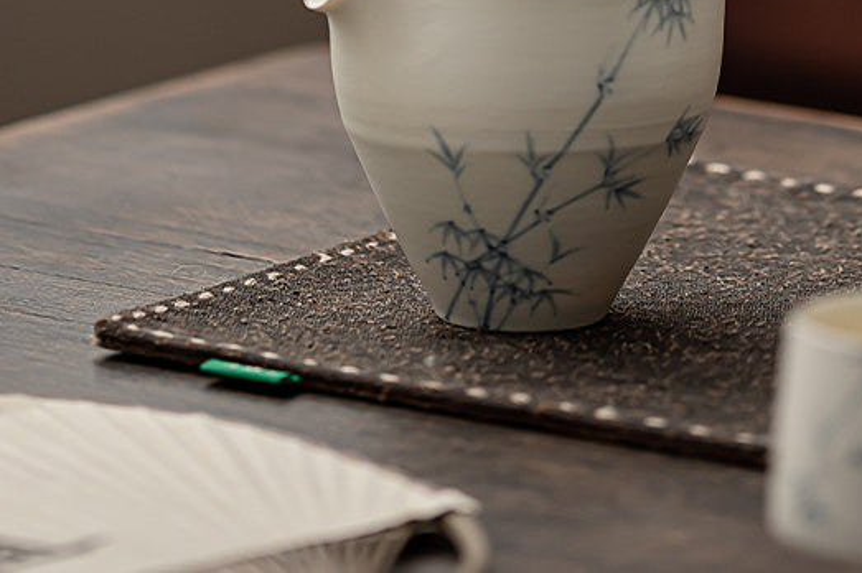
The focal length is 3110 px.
the green tag on mat depth from viewpoint: 63 centimeters
the green tag on mat longest dimension: 2 centimeters
